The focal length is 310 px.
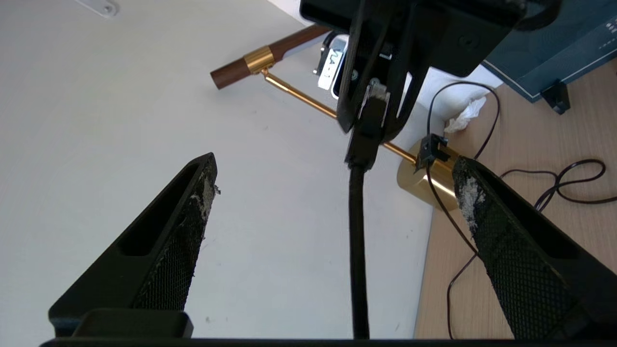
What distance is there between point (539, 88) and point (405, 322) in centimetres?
45.4

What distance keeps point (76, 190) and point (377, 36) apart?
455 millimetres

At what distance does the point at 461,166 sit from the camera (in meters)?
0.122

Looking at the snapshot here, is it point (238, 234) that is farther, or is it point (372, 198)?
point (372, 198)

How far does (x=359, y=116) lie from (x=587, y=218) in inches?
15.83

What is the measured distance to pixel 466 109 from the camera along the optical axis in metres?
0.691

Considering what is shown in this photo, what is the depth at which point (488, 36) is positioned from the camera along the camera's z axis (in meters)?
0.173

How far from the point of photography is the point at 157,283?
3.05 inches

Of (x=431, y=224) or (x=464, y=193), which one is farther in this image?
(x=431, y=224)

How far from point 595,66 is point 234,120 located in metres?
0.570

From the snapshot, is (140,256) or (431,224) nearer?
(140,256)

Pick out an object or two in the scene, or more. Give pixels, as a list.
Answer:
- black ethernet cable [356,241]

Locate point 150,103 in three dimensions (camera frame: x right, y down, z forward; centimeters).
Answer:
(-26.4, -12.1, 52.0)

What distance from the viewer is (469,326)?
0.458m

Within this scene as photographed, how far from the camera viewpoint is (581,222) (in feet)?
1.263

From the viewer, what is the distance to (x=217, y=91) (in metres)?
0.582

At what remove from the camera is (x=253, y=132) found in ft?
1.889

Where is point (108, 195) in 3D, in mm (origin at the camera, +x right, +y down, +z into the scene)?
(-282, 28, 438)
